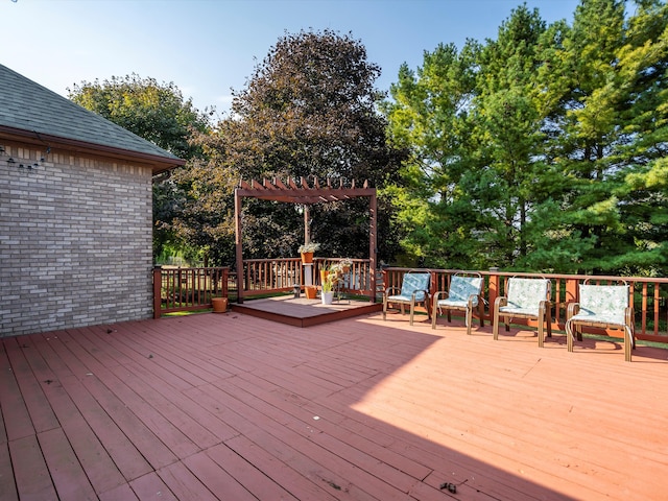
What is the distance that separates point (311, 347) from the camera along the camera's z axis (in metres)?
4.66

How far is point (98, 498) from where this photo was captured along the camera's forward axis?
1.76 metres

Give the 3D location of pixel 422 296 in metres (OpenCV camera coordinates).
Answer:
(1.63, 0.86, 6.03)

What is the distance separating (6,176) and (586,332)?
9.63m

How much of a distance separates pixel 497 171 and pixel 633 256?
13.6 feet

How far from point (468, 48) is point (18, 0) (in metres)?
13.1

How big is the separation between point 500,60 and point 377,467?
45.2 ft

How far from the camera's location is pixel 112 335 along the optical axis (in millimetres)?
5211

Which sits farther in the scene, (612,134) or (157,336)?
(612,134)

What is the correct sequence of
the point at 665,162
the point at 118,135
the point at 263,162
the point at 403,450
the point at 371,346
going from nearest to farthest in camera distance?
1. the point at 403,450
2. the point at 371,346
3. the point at 118,135
4. the point at 665,162
5. the point at 263,162

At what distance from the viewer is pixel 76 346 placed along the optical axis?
461cm

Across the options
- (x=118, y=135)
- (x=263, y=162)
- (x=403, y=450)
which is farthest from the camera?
(x=263, y=162)

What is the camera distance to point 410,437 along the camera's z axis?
2.35 m

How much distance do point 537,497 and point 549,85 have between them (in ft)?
38.2

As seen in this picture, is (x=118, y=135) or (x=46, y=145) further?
(x=118, y=135)

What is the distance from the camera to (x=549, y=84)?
32.6 ft

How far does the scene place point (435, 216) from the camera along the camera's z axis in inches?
415

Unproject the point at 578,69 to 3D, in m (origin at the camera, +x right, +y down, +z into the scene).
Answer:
(7.15, -5.29, 9.53)

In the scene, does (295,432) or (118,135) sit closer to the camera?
(295,432)

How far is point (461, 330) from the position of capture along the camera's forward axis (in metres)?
5.59

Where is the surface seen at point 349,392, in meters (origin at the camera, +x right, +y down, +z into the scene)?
(0.14, 1.36, 3.12)

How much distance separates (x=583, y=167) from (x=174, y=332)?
450 inches

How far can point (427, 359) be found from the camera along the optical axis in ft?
13.4
